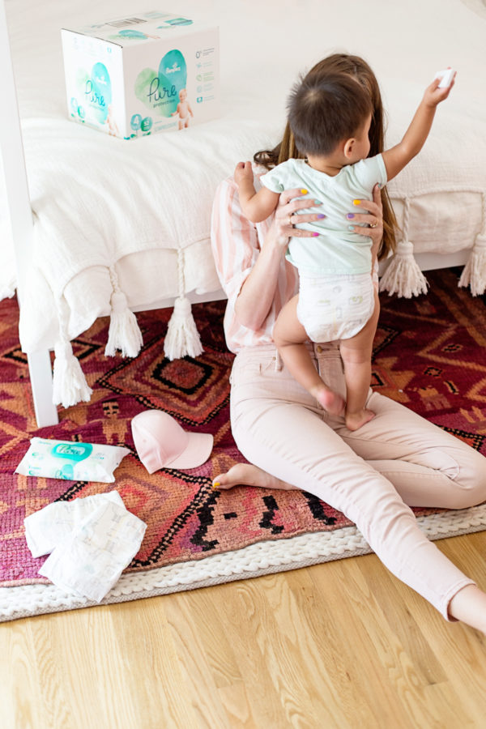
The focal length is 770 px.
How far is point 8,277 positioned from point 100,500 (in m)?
0.47

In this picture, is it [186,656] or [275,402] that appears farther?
[275,402]

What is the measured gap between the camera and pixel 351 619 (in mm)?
1256

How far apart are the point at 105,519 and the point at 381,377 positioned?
2.51 feet

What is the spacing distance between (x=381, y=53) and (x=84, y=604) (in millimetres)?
1657

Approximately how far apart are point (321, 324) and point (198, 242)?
1.13 ft

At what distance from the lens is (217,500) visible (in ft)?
4.83

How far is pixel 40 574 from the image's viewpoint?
4.28 ft

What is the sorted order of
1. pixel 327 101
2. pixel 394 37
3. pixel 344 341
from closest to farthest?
pixel 327 101
pixel 344 341
pixel 394 37

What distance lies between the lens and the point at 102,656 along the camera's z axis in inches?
47.0

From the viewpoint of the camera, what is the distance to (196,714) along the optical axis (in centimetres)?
111

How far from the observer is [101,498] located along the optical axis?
4.74ft

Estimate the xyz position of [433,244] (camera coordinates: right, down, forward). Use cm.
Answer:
(42, -26, 170)

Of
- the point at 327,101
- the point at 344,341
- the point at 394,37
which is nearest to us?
the point at 327,101

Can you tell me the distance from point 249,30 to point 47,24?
590mm

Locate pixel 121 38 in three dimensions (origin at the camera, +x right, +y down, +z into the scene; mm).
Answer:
(-239, -644, 1527)

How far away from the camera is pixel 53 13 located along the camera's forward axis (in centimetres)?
230

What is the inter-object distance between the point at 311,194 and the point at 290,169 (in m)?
0.06

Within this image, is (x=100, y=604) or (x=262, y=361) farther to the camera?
(x=262, y=361)

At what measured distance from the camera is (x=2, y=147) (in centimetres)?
132

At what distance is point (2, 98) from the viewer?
1.28 meters

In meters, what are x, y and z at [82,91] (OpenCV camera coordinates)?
(-0.34, -0.58, 1.63)
